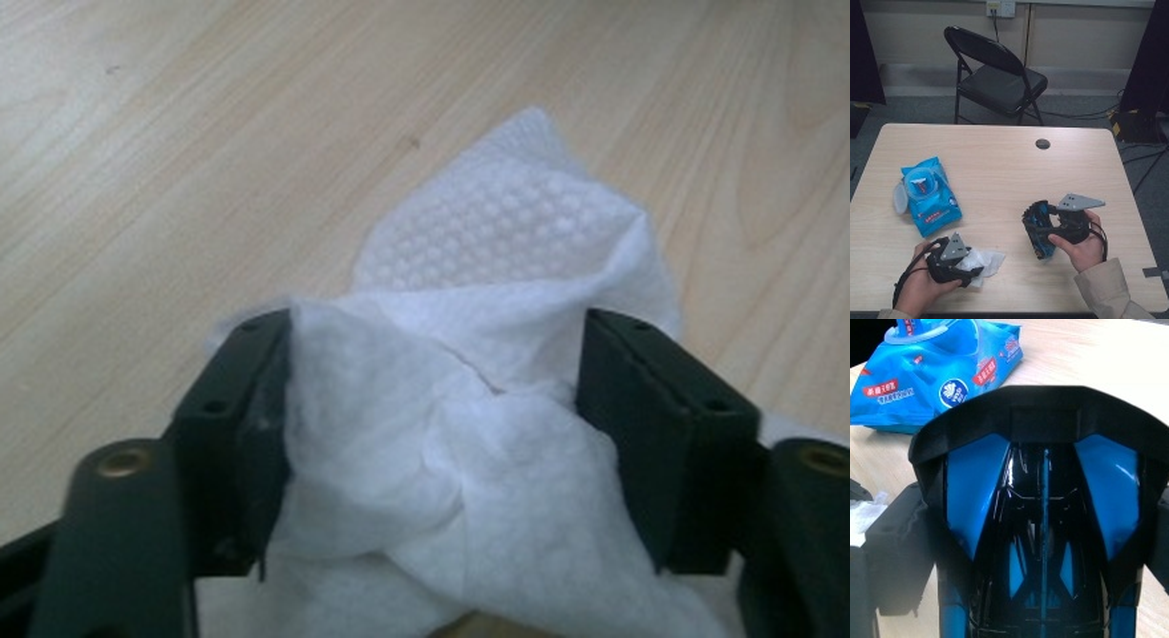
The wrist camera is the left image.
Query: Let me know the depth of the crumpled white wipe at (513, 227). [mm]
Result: The camera is 103 mm from the crumpled white wipe at (513, 227).
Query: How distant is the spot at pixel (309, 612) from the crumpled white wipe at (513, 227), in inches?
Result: ~2.7 in
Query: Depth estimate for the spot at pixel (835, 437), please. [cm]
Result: Somewhere near 11.7 cm.
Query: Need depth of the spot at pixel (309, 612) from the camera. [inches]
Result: 3.0 in or so.
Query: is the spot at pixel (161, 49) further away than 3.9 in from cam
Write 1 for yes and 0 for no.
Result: 1
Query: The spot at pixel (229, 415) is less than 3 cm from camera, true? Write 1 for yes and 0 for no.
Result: 0
